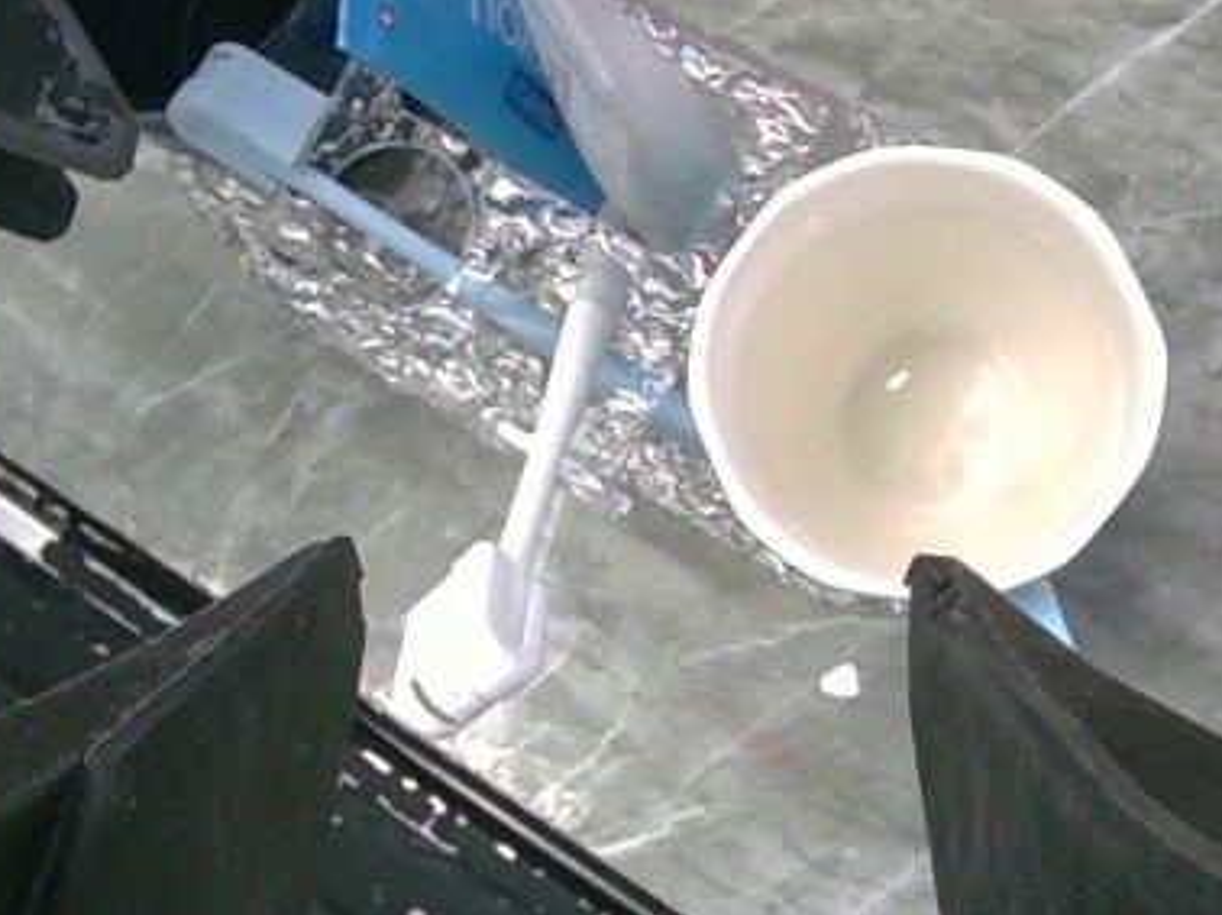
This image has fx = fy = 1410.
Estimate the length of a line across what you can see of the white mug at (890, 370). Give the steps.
Real size ≈ 8.3 cm
Endpoints: (690, 370), (1165, 370)
Size in the image = 1165 - 690 = 475 px
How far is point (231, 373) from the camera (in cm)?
40.1
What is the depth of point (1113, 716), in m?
0.097
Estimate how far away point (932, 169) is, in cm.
25.4
